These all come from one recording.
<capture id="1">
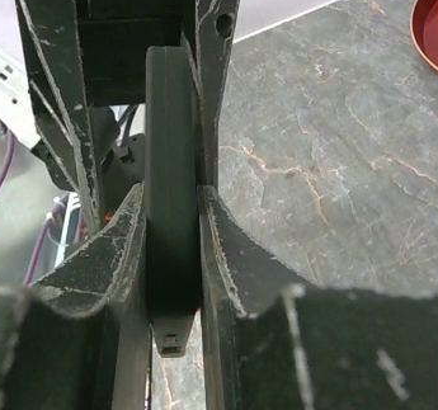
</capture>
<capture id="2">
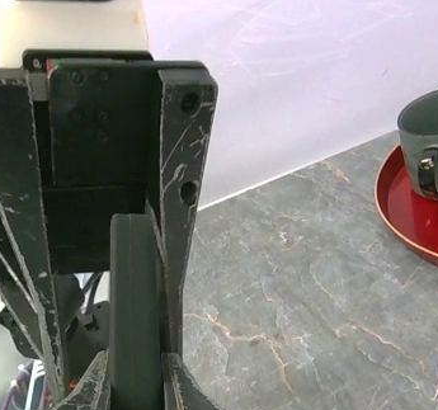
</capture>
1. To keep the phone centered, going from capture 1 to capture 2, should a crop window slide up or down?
down
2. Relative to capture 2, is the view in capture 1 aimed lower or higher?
lower
